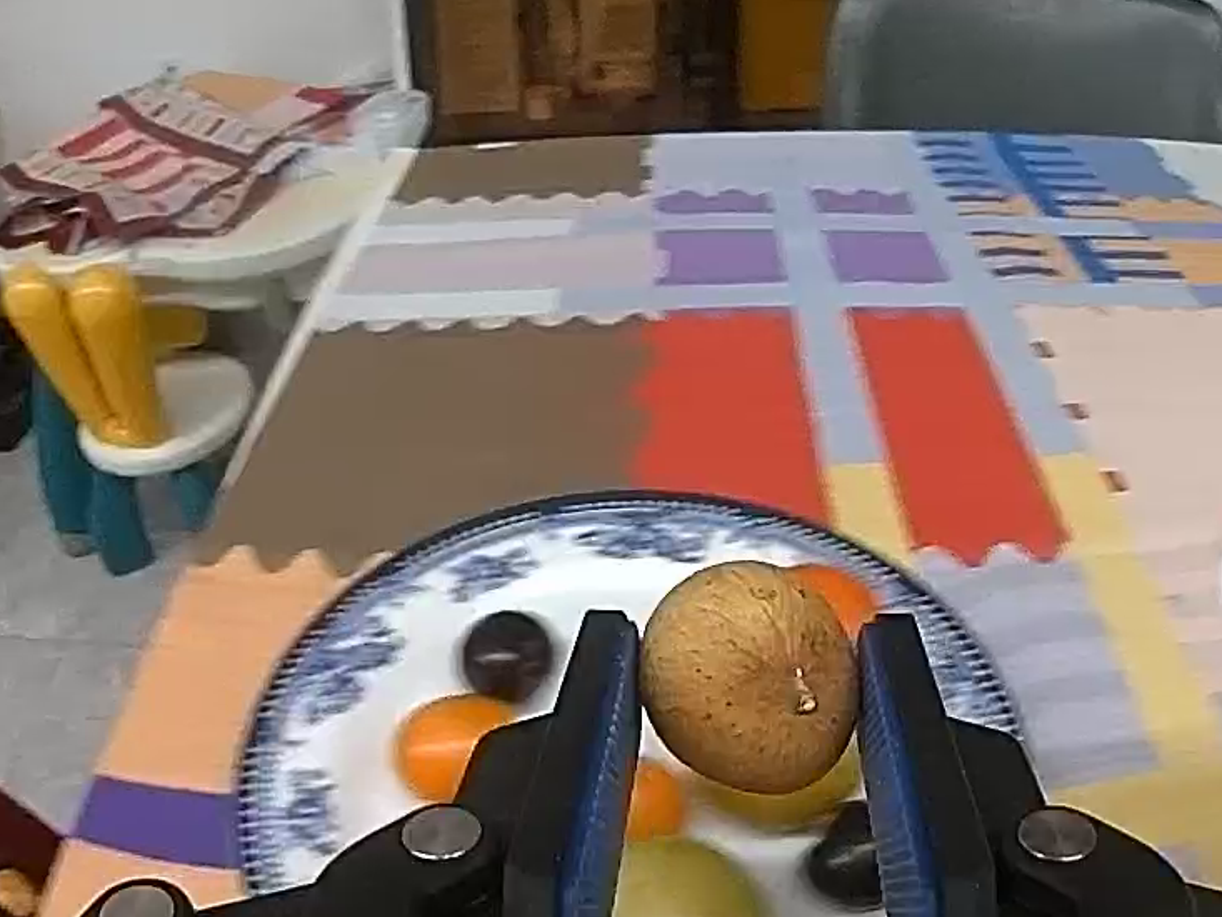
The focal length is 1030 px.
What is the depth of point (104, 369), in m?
1.067
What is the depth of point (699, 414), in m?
0.421
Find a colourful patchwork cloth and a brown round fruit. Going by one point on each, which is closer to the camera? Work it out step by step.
Colourful patchwork cloth: at (1004, 359), depth ≈ 45.9 cm
Brown round fruit: at (744, 661), depth ≈ 11.1 cm
Comparison: 11.1 < 45.9
Closer to the camera: brown round fruit
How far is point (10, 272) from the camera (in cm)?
102.8
